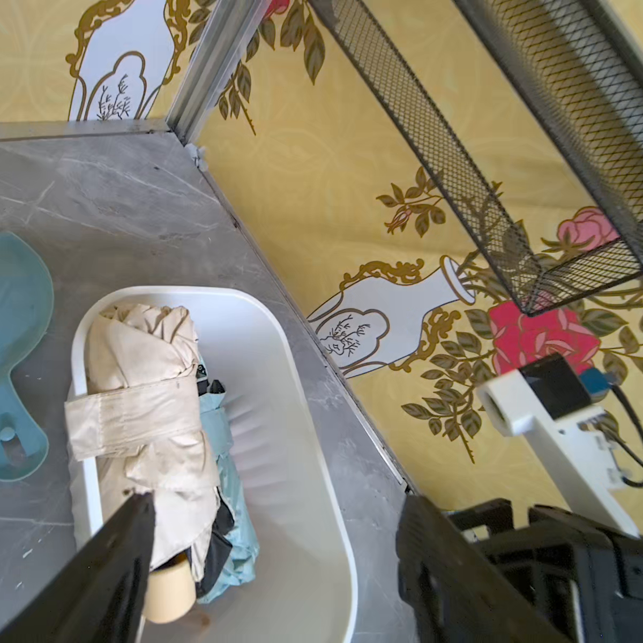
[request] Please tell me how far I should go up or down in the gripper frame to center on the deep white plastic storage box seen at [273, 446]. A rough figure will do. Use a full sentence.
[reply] In gripper coordinates, the vertical correction needed to align with the deep white plastic storage box seen at [273, 446] is 6in down.
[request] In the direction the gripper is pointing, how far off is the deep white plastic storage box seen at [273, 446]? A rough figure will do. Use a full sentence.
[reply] The forward distance from the fingertips along the gripper's pointing direction to the deep white plastic storage box seen at [273, 446] is 7in.
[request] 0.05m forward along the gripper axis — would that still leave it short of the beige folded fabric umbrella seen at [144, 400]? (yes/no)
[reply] Yes
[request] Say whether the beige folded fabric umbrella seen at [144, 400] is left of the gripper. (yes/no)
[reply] Yes
